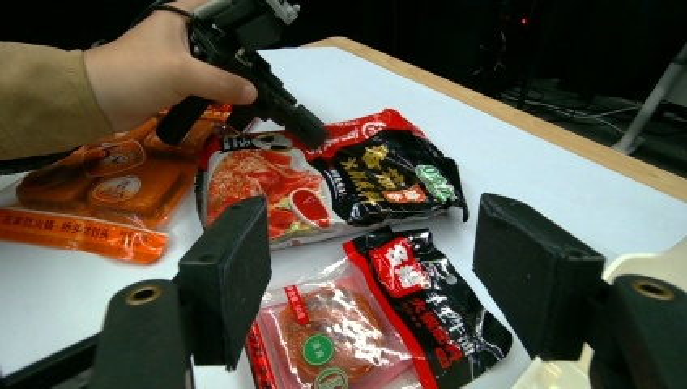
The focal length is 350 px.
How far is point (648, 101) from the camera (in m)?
1.313
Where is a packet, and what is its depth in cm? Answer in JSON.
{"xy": [365, 182], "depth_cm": 28.9}
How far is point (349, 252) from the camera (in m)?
0.255
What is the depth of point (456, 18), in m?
1.494
